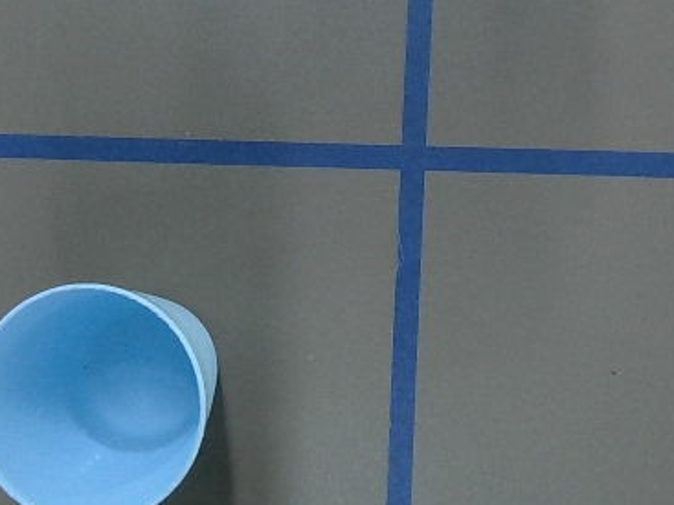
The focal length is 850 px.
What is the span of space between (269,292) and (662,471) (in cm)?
17.2

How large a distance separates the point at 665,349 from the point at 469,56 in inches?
5.54

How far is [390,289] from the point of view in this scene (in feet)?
1.131

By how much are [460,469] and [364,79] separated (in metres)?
0.162

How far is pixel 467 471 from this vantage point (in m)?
0.346

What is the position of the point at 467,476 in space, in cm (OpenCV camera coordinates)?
(5.2, 9.0, 34.6)

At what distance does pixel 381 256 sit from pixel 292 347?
52mm

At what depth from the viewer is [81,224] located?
0.348 meters

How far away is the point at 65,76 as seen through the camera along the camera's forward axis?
1.135 ft

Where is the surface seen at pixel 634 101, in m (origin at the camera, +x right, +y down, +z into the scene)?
(0.118, -0.060, 0.340)

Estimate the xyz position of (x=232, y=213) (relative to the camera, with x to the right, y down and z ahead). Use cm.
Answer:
(-4.3, -1.6, 34.6)

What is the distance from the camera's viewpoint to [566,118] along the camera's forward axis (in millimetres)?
341

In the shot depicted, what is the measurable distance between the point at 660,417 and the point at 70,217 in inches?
9.92

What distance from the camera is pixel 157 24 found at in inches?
13.56

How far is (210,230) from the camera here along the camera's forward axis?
0.346m

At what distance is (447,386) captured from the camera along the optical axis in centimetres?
34.5

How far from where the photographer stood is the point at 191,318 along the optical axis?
334 mm

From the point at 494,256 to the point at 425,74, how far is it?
0.078 meters
